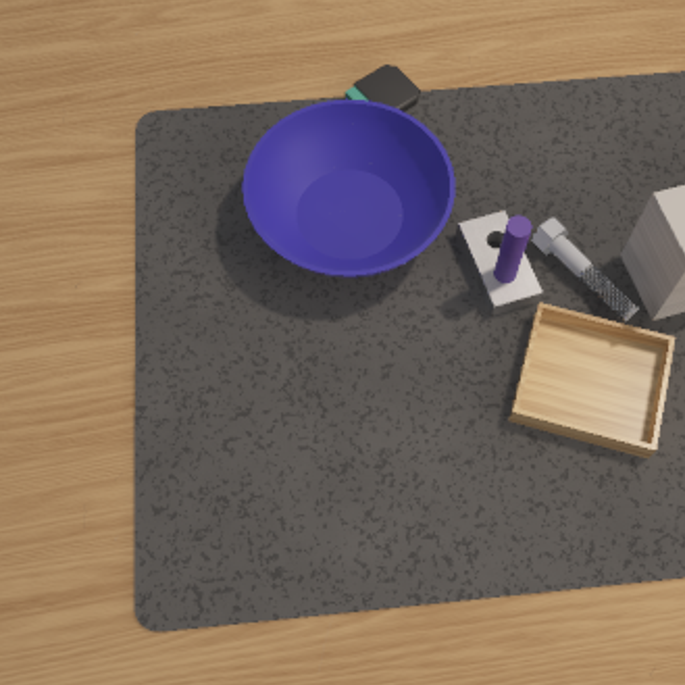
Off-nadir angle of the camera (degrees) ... 26 deg
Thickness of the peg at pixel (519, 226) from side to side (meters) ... 0.014 m
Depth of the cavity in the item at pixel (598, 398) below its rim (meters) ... 0.012 m
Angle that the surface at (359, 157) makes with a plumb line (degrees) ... 54 deg
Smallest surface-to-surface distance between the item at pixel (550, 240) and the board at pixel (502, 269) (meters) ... 0.008 m
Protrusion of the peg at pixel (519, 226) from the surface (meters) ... 0.050 m
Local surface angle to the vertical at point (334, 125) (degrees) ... 33 deg
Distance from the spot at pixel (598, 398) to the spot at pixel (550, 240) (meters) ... 0.100 m
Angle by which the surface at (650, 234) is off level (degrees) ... 90 deg
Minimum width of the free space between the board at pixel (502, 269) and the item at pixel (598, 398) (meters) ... 0.007 m
